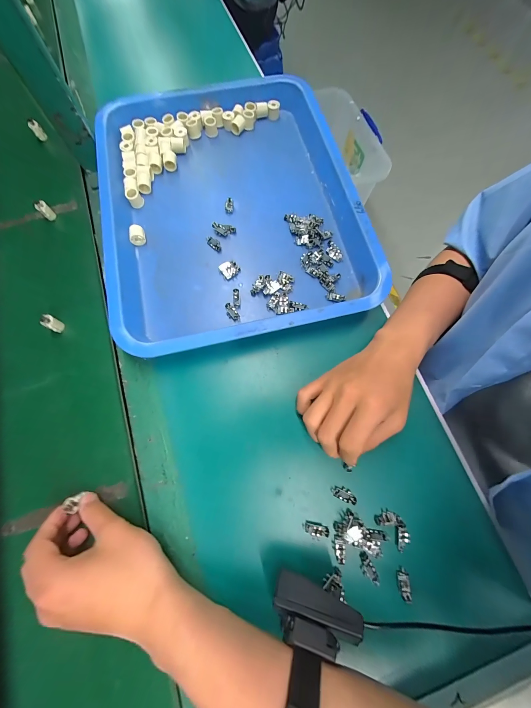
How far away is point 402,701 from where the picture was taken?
0.17 m

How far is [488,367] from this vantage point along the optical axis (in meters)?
0.24

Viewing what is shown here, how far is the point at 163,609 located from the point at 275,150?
62.0 cm

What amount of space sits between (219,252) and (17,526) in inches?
15.39

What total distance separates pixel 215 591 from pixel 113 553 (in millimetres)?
106

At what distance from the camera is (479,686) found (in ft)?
0.75

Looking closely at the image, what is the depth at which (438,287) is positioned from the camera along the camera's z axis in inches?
12.53

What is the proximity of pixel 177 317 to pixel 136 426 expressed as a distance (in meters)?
0.14

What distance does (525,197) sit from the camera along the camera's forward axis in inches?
10.07

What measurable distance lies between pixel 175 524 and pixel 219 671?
0.400 ft

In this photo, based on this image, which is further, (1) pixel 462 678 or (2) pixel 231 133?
(2) pixel 231 133

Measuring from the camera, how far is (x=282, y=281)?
1.113ft

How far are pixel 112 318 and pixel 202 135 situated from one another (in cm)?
35.6

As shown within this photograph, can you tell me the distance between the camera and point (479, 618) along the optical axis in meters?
0.26

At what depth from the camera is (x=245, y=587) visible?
9.82 inches

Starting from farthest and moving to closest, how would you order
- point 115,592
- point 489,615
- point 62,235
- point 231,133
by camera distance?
point 231,133 > point 62,235 > point 489,615 > point 115,592

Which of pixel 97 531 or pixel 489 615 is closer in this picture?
pixel 97 531

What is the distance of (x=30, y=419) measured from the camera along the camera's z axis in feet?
0.98

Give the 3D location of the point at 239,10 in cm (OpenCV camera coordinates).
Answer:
(-8.6, -114.8, 85.5)

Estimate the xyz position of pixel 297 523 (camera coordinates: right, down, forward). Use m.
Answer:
(0.037, 0.195, 0.294)

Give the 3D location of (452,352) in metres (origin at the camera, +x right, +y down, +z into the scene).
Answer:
(0.232, -0.002, 0.318)

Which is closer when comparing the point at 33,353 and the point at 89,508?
the point at 89,508

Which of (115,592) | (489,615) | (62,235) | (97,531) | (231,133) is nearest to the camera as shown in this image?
(115,592)
